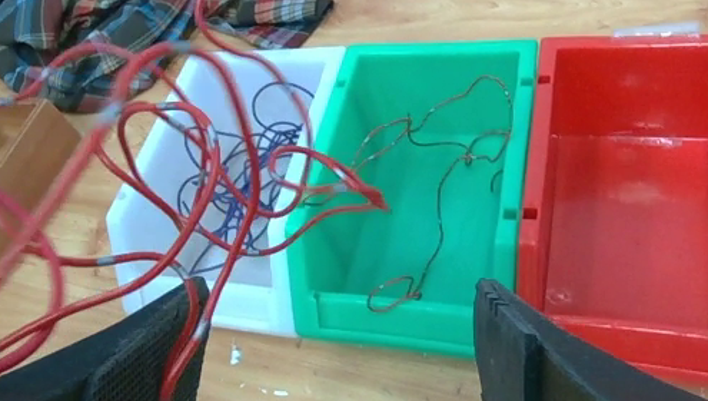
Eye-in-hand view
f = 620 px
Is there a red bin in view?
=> yes
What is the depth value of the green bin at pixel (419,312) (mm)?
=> 319 millimeters
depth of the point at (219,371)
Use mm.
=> 382 millimeters
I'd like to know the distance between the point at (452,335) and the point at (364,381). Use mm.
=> 68 millimeters
